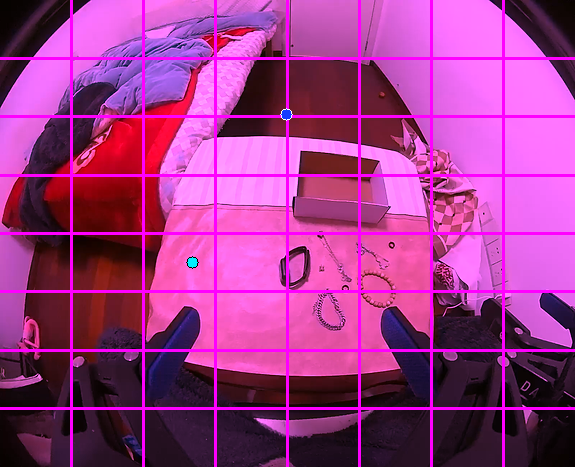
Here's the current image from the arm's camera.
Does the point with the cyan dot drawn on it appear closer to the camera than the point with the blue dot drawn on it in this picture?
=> Yes
